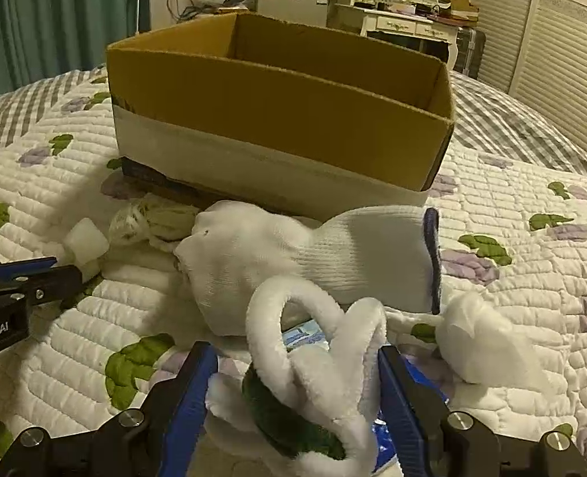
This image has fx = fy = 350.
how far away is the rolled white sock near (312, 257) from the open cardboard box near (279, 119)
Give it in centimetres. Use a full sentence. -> The real-world distance between the open cardboard box near (279, 119) and the rolled white sock near (312, 257) is approximately 7 centimetres.
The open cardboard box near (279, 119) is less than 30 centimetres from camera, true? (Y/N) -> Y.
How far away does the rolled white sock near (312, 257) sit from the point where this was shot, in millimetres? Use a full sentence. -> The camera is separated from the rolled white sock near (312, 257) by 158 millimetres.
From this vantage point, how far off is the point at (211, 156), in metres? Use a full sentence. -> In this image, the depth of the point at (211, 156) is roughly 0.20 metres.
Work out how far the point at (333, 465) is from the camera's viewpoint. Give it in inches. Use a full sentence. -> From where the picture was taken, the point at (333, 465) is about 3 inches away.
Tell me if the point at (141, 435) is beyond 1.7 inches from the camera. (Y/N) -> Y.
